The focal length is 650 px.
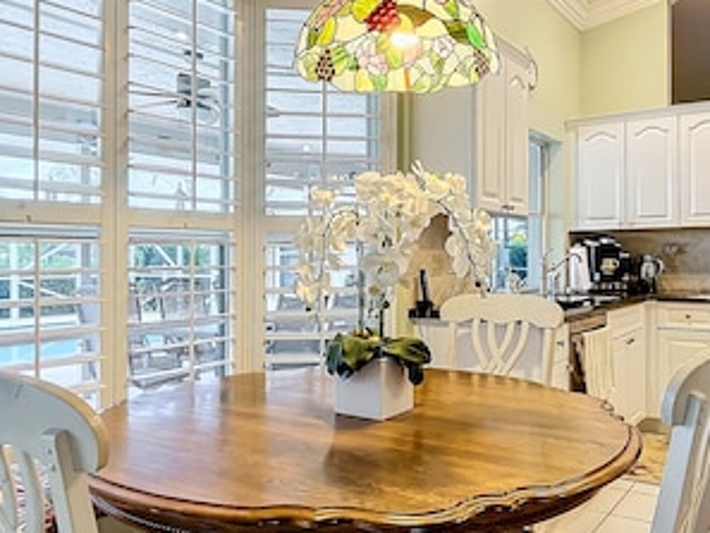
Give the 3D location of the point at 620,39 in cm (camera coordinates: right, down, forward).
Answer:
(193, -164, 451)

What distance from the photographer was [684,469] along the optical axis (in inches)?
39.8

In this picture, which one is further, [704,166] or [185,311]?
[704,166]

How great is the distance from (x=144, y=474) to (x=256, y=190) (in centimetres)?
169

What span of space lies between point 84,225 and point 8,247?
255 mm

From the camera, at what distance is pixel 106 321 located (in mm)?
2311

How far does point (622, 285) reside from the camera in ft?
14.0

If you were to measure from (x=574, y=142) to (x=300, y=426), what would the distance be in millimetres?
3720

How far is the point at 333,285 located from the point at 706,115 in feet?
11.6

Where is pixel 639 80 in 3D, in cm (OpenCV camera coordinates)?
(203, -132, 443)

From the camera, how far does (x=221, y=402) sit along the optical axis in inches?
69.7

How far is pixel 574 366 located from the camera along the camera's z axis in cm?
329

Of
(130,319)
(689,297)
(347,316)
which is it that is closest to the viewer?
(130,319)

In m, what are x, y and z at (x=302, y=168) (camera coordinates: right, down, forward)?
(-0.22, -0.43, 2.83)

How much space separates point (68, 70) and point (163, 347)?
1.02 metres

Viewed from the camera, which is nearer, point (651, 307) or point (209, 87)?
point (209, 87)

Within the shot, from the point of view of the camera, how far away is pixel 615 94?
4.57 m

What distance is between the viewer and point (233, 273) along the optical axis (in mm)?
2750

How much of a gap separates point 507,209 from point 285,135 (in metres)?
1.28

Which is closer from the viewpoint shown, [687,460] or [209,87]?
[687,460]

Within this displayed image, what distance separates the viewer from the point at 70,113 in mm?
2179

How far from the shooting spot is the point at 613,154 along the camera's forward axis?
442 centimetres

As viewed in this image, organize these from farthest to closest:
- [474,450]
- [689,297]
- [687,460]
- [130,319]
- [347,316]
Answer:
[689,297] > [347,316] > [130,319] > [474,450] > [687,460]
